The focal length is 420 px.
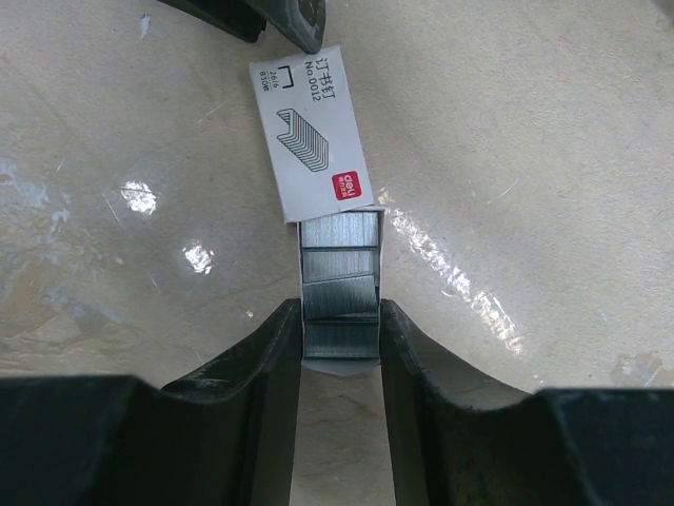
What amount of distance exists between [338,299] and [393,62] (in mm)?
88

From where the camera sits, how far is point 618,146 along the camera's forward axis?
0.157 metres

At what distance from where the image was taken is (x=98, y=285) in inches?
5.82

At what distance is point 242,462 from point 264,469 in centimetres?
1.3

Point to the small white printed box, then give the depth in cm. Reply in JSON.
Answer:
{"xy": [309, 127], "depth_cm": 14.2}

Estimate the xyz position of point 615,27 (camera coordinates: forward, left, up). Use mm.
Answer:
(155, -102, 88)

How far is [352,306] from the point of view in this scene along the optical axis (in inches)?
5.48

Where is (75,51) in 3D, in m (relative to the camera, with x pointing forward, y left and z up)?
(0.143, 0.095, 0.073)

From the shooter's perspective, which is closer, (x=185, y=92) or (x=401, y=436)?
(x=401, y=436)

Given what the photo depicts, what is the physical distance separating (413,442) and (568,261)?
0.117 metres

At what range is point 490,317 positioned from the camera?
158 mm

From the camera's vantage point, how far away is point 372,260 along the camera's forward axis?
0.468 feet

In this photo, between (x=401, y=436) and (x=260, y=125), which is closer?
(x=401, y=436)

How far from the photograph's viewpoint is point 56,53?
0.469 ft

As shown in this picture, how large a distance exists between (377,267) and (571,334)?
0.083 m

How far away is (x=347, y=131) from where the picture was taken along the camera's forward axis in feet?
0.465

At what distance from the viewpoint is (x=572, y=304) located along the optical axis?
0.523ft
